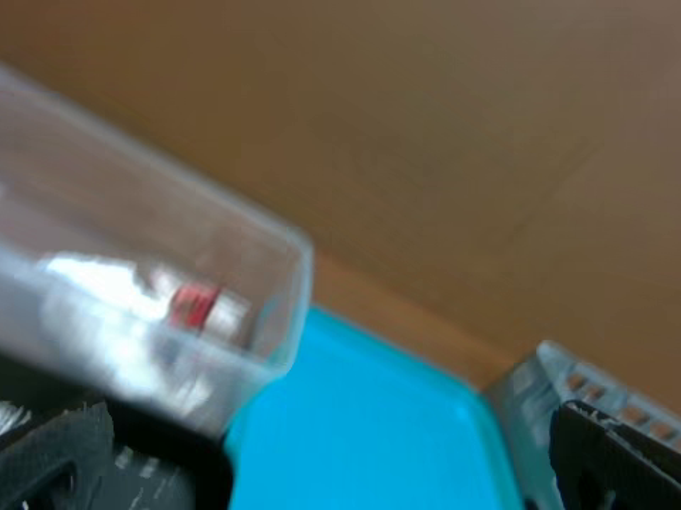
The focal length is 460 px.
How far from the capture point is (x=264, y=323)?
40.9 cm

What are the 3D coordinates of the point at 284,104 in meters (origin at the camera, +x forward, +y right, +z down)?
(0.569, -0.070, -0.187)

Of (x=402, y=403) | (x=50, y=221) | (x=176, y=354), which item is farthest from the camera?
(x=402, y=403)

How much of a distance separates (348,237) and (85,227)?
13.66 inches

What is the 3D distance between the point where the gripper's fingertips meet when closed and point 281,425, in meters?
0.31

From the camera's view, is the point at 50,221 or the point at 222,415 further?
the point at 50,221

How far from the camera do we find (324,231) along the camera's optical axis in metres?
0.66

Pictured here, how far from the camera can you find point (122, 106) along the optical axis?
1.896ft

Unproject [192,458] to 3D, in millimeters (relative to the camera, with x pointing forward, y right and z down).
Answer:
(293, -95, 131)

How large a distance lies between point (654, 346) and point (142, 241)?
789mm

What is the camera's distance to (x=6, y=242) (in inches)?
14.45

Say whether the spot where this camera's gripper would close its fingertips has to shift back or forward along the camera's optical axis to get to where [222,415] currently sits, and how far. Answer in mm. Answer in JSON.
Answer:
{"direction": "forward", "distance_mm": 215}

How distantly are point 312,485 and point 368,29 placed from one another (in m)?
0.47

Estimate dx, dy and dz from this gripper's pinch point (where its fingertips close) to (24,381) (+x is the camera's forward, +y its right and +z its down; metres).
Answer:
(0.169, -0.183, 0.040)

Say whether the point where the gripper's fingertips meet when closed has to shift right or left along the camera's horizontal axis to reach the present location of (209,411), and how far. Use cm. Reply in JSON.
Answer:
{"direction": "left", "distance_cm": 8.6}

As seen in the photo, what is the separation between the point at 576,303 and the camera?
713 mm

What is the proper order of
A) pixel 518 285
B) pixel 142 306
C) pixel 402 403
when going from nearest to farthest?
pixel 142 306
pixel 402 403
pixel 518 285

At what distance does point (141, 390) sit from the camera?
296 mm

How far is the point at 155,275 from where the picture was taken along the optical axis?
16.96 inches

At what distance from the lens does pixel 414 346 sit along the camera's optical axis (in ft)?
2.01

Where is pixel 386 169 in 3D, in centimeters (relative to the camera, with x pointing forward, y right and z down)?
(60.9, 6.0, -11.3)

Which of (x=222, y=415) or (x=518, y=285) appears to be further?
(x=518, y=285)

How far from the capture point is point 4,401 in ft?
0.89

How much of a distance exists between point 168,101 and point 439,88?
335 millimetres

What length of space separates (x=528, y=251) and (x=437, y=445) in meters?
0.33

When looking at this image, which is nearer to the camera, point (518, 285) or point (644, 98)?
point (644, 98)

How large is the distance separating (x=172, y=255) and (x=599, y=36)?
525 millimetres
